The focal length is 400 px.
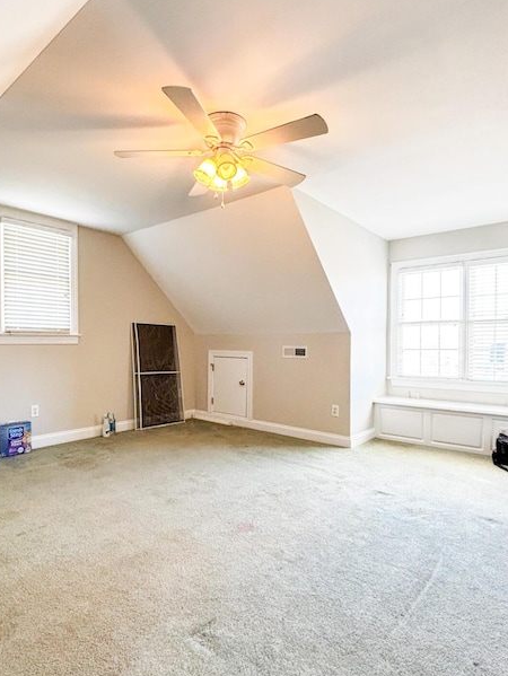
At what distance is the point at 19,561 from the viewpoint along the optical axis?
2.06 m

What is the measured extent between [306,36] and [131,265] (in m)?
3.89

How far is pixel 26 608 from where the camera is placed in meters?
1.69

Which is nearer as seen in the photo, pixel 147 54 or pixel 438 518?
pixel 147 54

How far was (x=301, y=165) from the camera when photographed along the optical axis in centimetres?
332

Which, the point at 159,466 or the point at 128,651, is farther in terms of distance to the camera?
the point at 159,466

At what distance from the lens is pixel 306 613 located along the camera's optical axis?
69.7 inches

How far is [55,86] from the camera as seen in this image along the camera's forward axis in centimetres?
216

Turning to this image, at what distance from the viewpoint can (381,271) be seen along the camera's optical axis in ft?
17.8

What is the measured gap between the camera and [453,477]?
3.71 meters

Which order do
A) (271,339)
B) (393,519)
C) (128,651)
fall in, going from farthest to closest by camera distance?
(271,339)
(393,519)
(128,651)

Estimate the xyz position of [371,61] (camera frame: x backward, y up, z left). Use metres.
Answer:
(-2.16, 1.38, -0.58)

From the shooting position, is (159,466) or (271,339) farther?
(271,339)

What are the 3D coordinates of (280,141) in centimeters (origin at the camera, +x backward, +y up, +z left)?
(-238, 111, -14)

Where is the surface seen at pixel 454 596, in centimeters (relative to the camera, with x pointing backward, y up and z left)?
(-196, -124, -95)

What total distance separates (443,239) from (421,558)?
405cm

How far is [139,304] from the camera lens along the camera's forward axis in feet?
17.8

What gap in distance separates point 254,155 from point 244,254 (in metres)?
1.43

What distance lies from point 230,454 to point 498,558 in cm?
251

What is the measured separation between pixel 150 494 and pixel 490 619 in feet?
7.34

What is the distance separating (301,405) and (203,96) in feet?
11.8

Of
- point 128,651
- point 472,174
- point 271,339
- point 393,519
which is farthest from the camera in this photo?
point 271,339

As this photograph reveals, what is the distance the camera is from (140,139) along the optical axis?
2.82 metres
